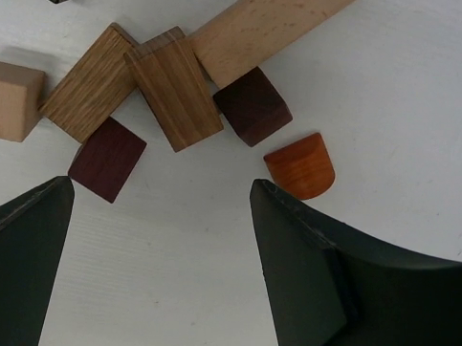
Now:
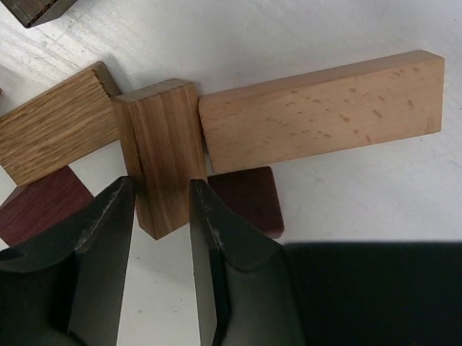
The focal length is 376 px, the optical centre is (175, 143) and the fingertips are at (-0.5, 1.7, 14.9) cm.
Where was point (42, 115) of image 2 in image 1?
[84, 75]
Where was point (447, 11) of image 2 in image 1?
out of view
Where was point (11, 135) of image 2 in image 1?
[64, 100]
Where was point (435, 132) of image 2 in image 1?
out of view
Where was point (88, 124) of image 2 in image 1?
[120, 72]
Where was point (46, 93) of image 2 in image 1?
[81, 58]
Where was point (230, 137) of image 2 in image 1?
[219, 56]
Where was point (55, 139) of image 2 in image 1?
[99, 92]
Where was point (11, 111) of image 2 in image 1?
[59, 83]
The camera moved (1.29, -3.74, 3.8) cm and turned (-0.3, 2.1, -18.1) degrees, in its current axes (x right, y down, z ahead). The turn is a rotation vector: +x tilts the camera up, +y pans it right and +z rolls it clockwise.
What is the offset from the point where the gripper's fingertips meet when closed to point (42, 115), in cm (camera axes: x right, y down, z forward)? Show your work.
Match in image 1: (84, 75)
Lens distortion: small
With the camera's turn undone = (84, 75) rotated by (0.3, -2.1, 18.1) degrees = (96, 45)
Disparity in y = 45 - 115 = -70 px
Pixels from centre = 45 - 143 = -98 px
Depth = (focal length * move down - pixels from centre * move ahead) / disparity = (376 * (-3.74) - (-98) * 3.8) / (-70) = (-1406.24 - (-372.4)) / (-70) = -1033.84 / (-70) = 14.8 cm
Right of the camera = (x - centre x) * depth / focal length = (42 - 175) * 14.8 / 376 = -5.2 cm
Down from the camera = (y - centre y) * depth / focal length = (115 - 143) * 14.8 / 376 = -1.1 cm
Offset = (right, down, depth) - fingertips = (-5.2, -1.1, 14.8) - (-0.5, 1.7, 14.9) = (-4.7, -2.8, -0.1) cm
Would the fingertips close on that exact spot? no
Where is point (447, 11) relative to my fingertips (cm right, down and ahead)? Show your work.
Match in image 1: out of view, so can't triangulate
Estimated depth ≈ 13.8 cm
Right of the camera ≈ 10.2 cm
Down from the camera ≈ -4.9 cm
Offset = (right, down, depth) - fingertips = (10.2, -4.9, 13.8) - (-0.5, 1.7, 14.9) = (10.7, -6.6, -1.1) cm
Would the fingertips close on that exact spot? no
